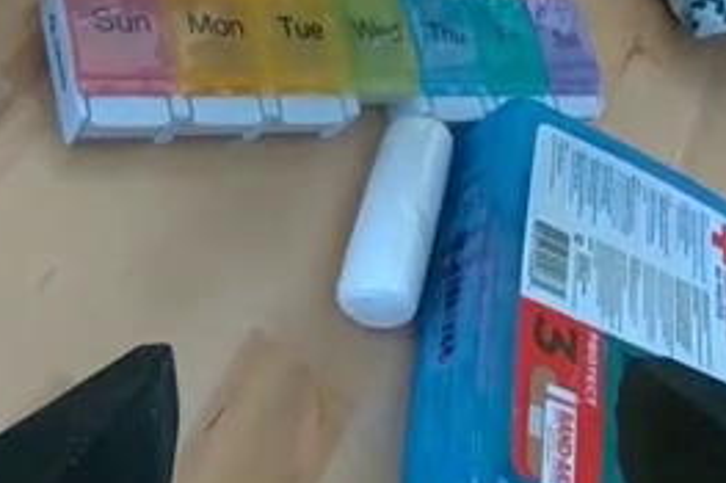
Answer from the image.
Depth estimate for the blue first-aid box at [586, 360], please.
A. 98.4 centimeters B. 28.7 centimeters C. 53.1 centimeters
B
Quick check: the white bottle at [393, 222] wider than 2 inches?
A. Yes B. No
B
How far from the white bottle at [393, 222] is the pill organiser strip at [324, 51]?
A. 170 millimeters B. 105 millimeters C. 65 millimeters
C
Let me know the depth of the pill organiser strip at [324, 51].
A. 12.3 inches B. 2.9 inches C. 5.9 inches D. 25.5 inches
A
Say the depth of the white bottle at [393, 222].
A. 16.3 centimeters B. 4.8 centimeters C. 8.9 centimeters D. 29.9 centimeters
D
